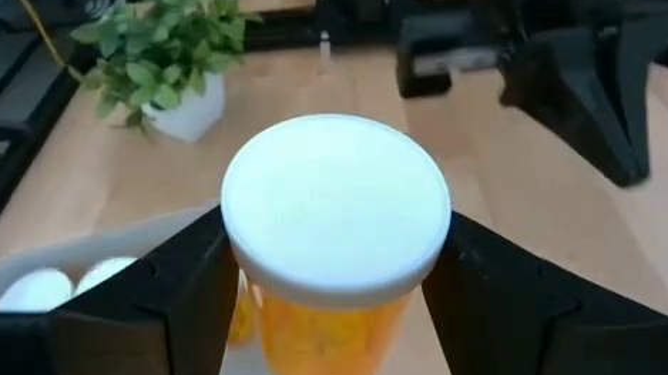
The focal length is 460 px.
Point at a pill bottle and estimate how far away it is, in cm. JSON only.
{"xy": [336, 244], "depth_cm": 8.4}
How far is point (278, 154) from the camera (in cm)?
9.9
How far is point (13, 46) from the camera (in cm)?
247.9
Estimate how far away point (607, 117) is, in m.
0.212
